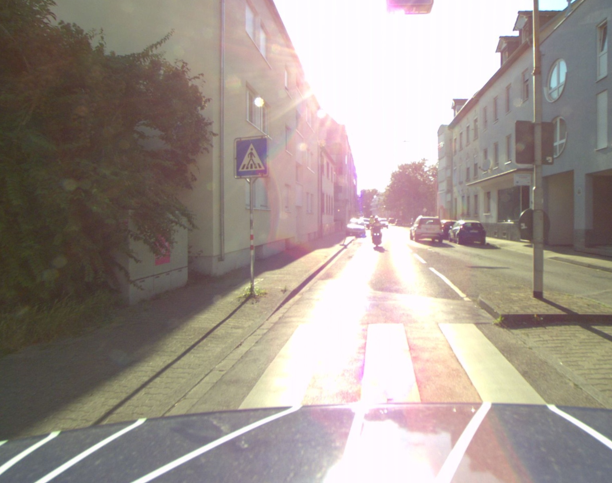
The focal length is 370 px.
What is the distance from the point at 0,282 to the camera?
18.5ft

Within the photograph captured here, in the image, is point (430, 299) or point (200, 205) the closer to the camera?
point (200, 205)

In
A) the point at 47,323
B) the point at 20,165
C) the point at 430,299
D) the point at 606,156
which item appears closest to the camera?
the point at 20,165

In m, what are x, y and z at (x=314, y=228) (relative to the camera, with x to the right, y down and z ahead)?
(0.76, -0.90, 25.03)

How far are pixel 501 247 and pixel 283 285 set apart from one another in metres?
19.6

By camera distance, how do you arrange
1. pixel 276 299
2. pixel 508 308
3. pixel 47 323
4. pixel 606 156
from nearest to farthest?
pixel 47 323 < pixel 276 299 < pixel 508 308 < pixel 606 156

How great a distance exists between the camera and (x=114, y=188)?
627 centimetres

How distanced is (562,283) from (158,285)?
1345cm

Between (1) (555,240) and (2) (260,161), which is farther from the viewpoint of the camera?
(1) (555,240)

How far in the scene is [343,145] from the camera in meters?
53.4

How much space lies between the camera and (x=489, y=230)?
25.6 meters

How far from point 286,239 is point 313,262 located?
12.5 ft

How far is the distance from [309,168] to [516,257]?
14018 mm

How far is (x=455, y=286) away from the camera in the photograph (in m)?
12.8

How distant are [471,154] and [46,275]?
1260 inches

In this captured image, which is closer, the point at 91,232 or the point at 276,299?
the point at 91,232

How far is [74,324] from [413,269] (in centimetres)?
1495

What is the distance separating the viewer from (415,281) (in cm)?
1393

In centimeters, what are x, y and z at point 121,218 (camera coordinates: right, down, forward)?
(-264, -36, 592)

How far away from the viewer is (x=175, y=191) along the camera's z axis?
909 cm

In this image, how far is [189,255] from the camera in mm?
9554

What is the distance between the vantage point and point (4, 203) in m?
5.16

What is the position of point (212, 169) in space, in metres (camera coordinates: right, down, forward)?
(-2.22, -1.83, 9.56)
